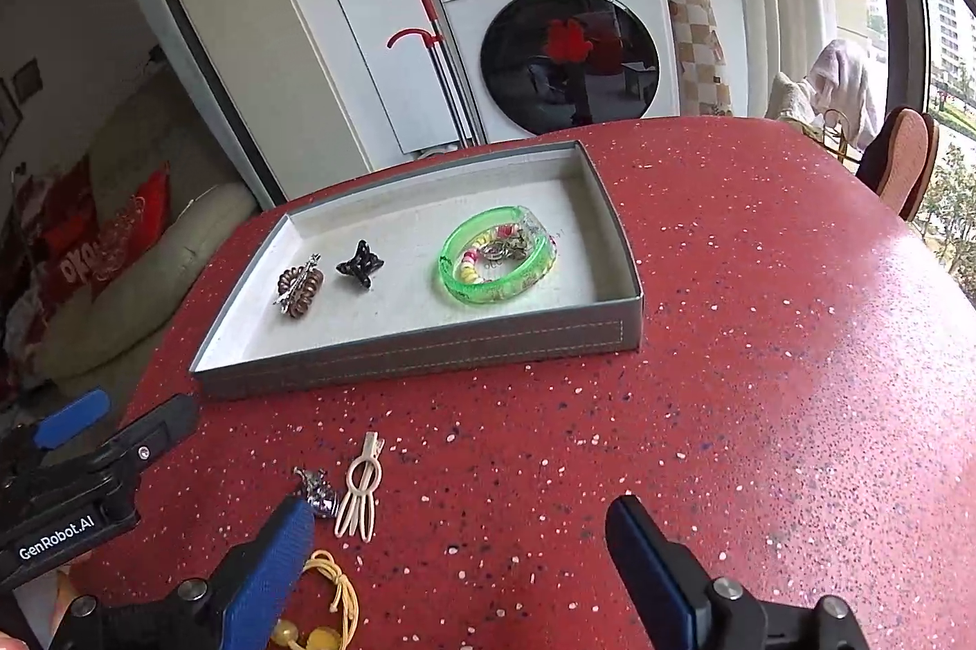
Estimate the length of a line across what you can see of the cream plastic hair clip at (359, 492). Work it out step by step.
Real span ≈ 5.3 cm
Endpoints: (353, 535), (368, 431)
Span in the image = √((368 − 353)² + (535 − 431)²) = 105 px
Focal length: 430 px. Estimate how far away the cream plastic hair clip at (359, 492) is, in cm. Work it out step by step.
Distance = focal length × real span / span in the image = 430 × 5.3 / 105 = 21.7 cm
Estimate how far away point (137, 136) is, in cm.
101.5
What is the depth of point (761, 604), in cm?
6.0
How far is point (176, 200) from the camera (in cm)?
114.3
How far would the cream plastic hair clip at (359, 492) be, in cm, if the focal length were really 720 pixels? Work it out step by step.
Distance = focal length × real span / span in the image = 720 × 5.3 / 105 = 36.3 cm
